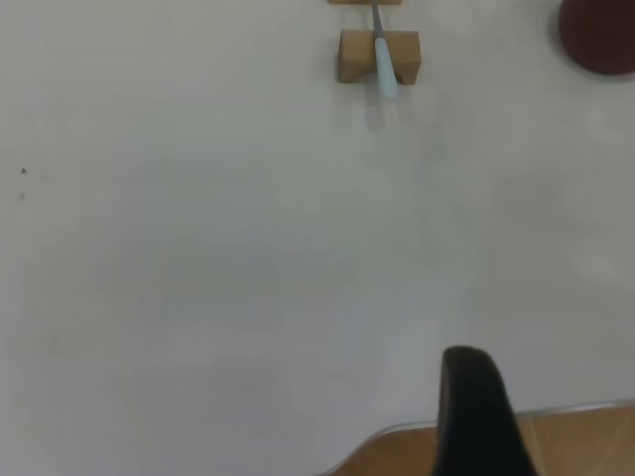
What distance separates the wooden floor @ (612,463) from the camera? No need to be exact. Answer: ~137 cm
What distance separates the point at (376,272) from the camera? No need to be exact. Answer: ~50 cm
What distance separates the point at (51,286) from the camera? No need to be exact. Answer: ~48 cm
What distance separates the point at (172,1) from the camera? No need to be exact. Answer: ~59 cm
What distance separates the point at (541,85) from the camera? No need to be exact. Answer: ~58 cm
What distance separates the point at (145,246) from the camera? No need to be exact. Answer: ~50 cm
